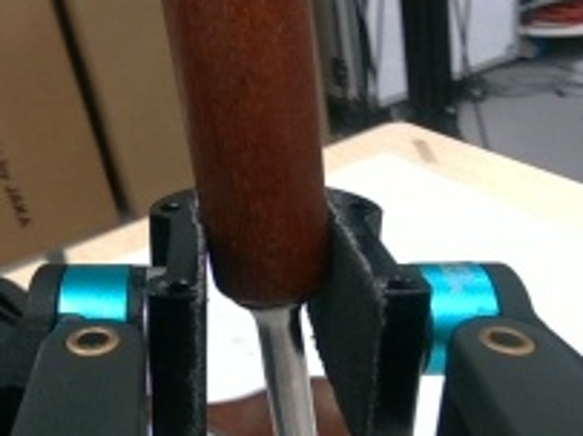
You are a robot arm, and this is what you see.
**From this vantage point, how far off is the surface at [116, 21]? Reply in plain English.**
The range from the camera to the surface at [116, 21] is 1.78 meters.

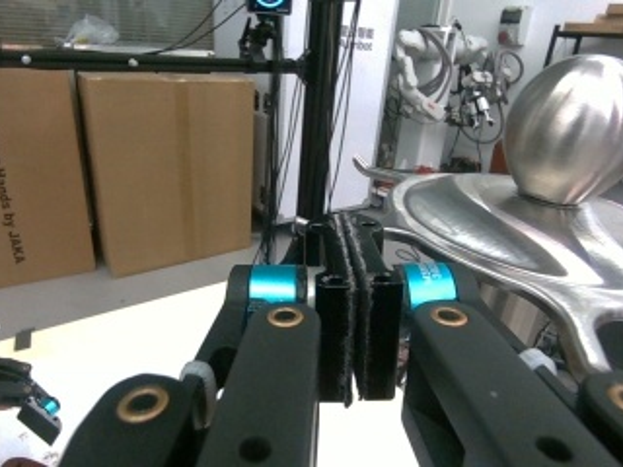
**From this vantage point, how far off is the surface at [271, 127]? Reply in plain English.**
The range from the camera to the surface at [271, 127] is 1.48 meters.

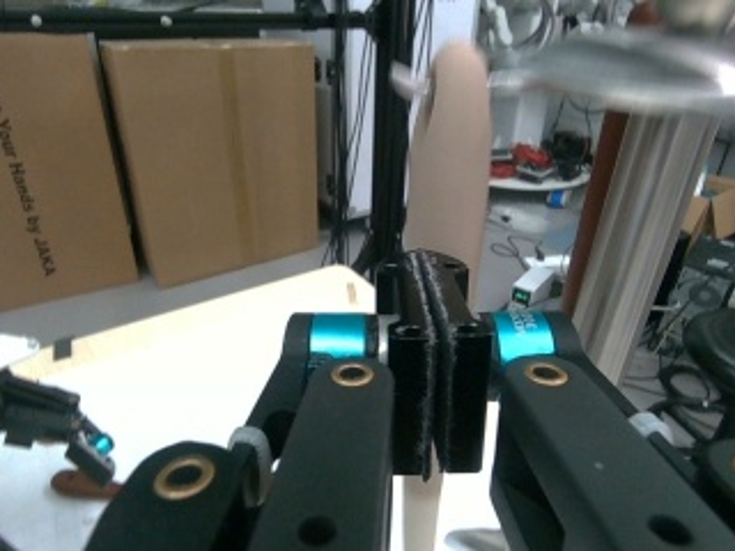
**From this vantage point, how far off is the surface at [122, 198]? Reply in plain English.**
The range from the camera to the surface at [122, 198] is 1.95 meters.

